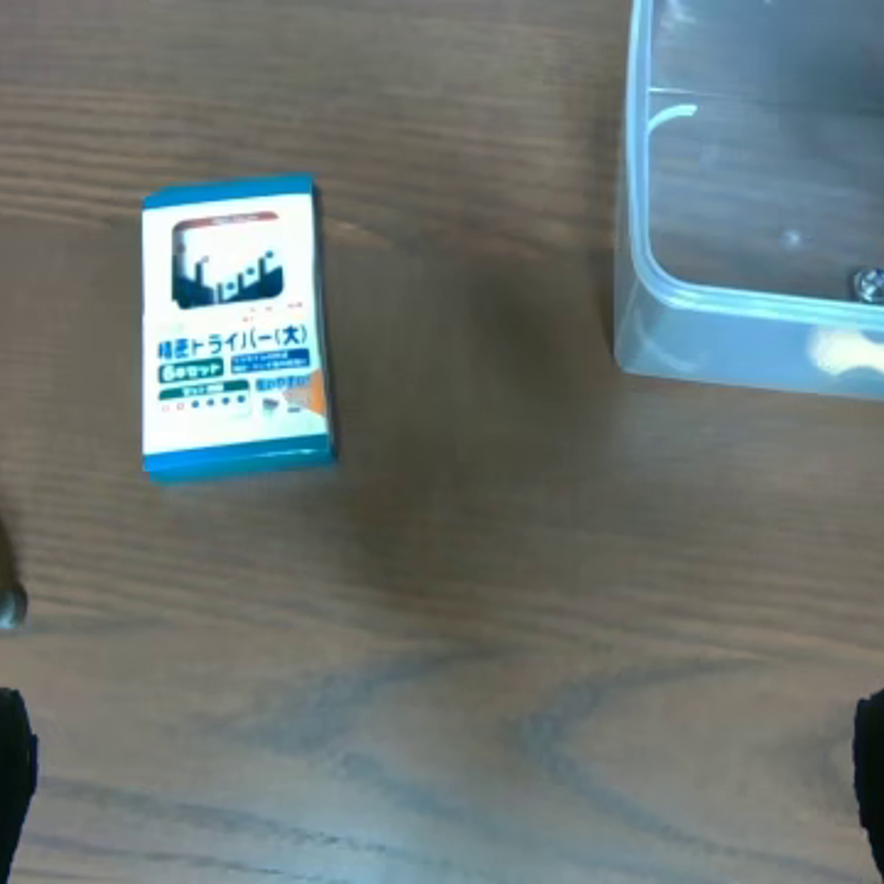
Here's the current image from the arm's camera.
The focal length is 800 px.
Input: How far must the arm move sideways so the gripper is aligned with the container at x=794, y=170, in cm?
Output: 16.3 centimeters to the right to line up with the container at x=794, y=170.
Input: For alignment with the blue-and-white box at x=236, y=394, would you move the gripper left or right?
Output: I'd say left.
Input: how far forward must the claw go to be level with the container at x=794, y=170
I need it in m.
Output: Approximately 0.347 meters.
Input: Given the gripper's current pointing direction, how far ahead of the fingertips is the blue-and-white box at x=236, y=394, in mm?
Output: Estimated 236 millimeters.
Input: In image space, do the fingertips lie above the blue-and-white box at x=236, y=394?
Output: No.
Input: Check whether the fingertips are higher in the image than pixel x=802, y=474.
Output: No.
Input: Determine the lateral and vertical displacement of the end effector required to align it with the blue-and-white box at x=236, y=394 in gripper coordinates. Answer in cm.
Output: The alignment correction needed for the blue-and-white box at x=236, y=394 in the tool frame is 9.7 centimeters to the left and 5.6 centimeters down.
